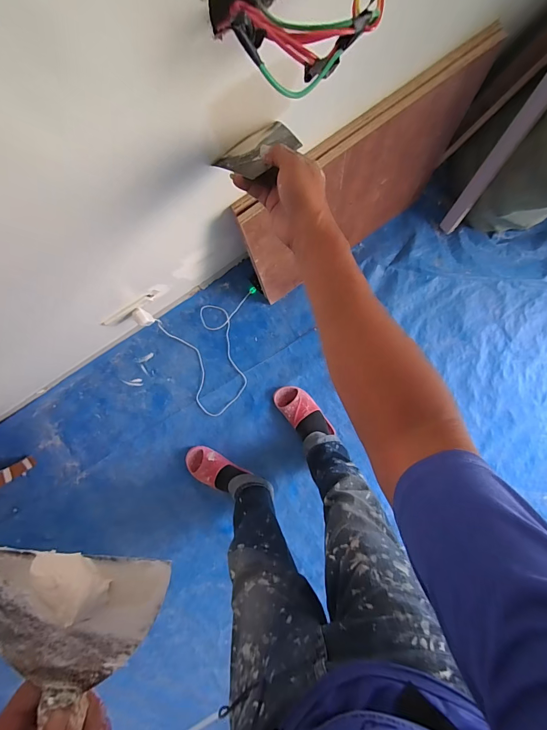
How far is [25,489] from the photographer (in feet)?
3.739

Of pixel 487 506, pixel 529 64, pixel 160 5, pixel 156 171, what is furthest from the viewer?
pixel 529 64

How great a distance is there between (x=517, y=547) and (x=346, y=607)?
47.8cm

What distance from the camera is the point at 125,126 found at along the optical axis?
0.320 meters

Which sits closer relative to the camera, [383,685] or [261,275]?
[383,685]

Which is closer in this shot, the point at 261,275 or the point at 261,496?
the point at 261,275

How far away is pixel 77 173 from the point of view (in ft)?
1.173

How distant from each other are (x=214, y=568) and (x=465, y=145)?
5.260ft

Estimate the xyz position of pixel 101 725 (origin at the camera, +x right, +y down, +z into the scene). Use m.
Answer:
(-0.132, 0.276, 0.260)

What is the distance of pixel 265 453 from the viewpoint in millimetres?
1204

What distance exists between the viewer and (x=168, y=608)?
127.6cm

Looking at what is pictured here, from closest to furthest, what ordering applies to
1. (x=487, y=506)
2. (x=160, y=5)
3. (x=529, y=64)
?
1. (x=487, y=506)
2. (x=160, y=5)
3. (x=529, y=64)

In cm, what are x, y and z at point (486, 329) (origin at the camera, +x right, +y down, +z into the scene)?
(74.3, -12.3, 118.8)

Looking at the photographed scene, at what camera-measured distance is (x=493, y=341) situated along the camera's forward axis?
3.923 feet

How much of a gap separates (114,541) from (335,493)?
868 millimetres

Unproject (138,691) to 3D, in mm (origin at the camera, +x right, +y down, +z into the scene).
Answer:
(-485, 1175, 1225)

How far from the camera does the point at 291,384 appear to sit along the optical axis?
117.5 cm

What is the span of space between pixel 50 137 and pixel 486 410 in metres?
1.377

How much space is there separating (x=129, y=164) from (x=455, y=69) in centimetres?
66.0

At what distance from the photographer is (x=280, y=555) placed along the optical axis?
0.867 metres

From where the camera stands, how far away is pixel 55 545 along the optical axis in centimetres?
113.7

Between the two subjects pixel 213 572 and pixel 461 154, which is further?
pixel 213 572

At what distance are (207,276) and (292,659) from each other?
0.915 m
